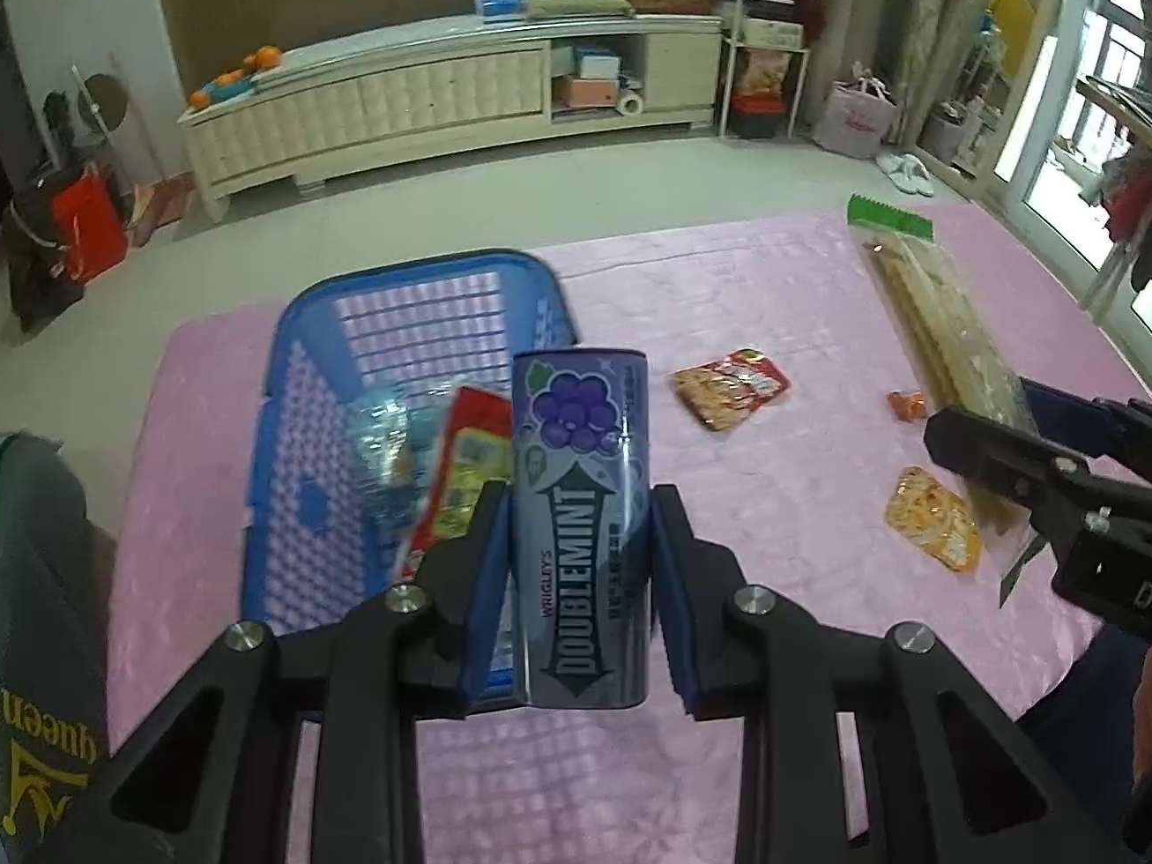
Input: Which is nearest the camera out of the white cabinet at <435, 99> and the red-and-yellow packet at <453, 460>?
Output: red-and-yellow packet
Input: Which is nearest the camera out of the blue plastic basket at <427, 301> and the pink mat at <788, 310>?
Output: blue plastic basket
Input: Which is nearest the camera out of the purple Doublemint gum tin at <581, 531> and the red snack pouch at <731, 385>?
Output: purple Doublemint gum tin
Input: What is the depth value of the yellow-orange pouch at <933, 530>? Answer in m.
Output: 0.323
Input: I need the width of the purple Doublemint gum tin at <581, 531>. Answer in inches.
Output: 1.1
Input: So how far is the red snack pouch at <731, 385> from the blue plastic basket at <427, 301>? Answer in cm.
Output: 23.8
